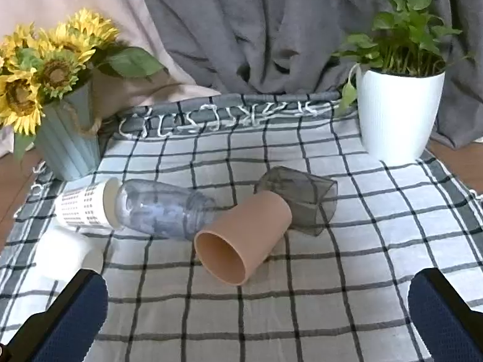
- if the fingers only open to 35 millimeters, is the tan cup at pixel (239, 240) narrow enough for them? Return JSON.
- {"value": false}
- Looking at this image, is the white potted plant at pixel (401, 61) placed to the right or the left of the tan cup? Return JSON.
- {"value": "right"}
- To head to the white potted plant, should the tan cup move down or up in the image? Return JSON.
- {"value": "up"}
